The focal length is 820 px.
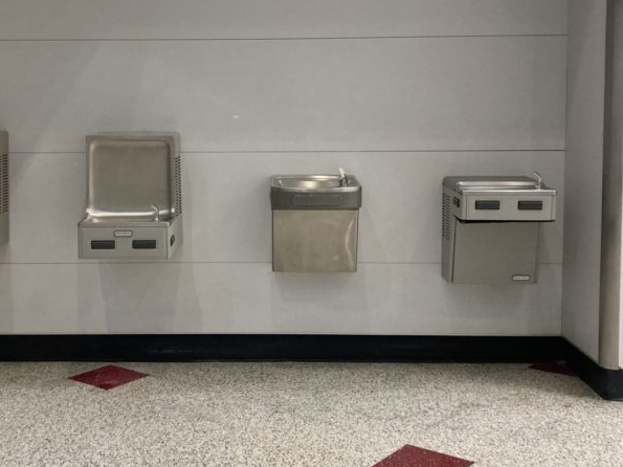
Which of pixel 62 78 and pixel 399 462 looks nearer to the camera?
pixel 399 462

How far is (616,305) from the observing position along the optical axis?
133 inches

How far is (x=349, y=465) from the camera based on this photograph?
2721 mm

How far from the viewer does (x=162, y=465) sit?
8.82 feet

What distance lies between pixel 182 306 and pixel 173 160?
71cm

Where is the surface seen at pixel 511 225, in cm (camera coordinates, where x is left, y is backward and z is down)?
(-85, -356, -4)

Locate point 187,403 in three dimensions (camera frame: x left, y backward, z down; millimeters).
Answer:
(490, -3260, 669)

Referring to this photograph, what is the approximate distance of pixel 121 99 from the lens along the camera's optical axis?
12.0ft

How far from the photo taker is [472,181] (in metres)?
3.62

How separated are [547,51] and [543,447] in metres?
1.75

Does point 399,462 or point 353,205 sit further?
point 353,205

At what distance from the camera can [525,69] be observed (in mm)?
3722

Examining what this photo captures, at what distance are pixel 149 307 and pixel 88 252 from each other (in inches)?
22.7

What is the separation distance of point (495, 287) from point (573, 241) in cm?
40

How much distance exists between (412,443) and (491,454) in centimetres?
26

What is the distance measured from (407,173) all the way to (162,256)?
47.0 inches

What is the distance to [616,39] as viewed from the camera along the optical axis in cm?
322

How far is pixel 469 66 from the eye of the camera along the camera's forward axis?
3.71 m

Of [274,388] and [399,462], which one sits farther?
[274,388]

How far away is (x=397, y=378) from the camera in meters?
3.62

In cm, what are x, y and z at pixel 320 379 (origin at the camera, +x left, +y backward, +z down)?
(-4, -359, 62)
